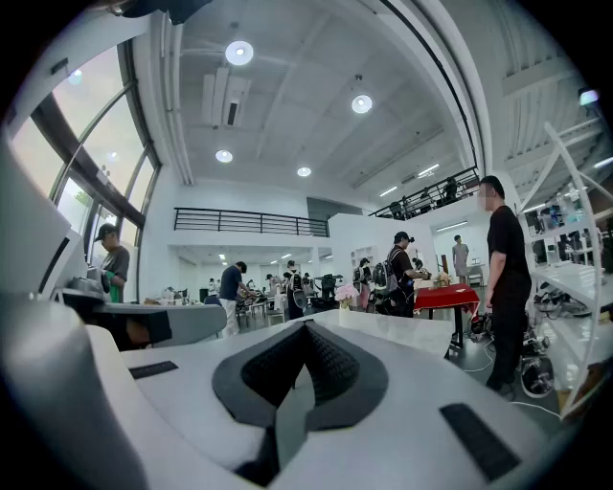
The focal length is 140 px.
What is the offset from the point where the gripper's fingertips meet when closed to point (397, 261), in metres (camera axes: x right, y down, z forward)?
(1.066, 0.079, 1.430)

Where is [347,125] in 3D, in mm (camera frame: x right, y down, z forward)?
(1353, -4188, 3864)

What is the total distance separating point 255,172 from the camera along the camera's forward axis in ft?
17.03

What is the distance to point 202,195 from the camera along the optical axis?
14.067 ft

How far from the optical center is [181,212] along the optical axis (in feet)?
12.61

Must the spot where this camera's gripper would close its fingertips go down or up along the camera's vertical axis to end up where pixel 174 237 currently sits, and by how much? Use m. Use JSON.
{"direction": "up", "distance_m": 0.449}

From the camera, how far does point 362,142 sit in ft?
14.79

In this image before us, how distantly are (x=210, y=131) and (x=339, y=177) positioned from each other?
5.72 metres

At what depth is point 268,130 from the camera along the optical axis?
3904 millimetres

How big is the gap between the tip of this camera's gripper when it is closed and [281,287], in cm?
419.6

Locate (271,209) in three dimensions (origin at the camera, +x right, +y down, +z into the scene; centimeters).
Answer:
(-136.5, -160.5, 538.8)

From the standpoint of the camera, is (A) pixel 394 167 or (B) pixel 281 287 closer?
(B) pixel 281 287

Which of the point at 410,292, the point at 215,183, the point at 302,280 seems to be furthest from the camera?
the point at 215,183

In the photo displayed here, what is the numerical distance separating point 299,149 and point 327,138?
111.6 centimetres

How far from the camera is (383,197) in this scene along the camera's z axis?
7.89 meters

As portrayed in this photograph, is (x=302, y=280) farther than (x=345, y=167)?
No

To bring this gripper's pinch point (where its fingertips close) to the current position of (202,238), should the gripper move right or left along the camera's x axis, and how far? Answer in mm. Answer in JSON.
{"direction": "left", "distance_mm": 3246}

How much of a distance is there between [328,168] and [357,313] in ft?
20.89

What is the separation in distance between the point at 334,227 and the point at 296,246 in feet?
5.84

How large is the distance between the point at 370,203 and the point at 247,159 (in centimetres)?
692.3

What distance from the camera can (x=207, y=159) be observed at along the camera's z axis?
4321 millimetres

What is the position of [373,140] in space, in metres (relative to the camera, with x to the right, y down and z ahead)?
(2.480, -4.142, 4.361)

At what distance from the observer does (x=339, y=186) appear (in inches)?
277.30

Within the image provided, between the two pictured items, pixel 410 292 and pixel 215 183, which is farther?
pixel 215 183

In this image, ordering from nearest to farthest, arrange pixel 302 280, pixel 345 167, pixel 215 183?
pixel 302 280, pixel 215 183, pixel 345 167

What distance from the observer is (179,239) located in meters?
3.61

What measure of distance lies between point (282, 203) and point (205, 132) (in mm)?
3767
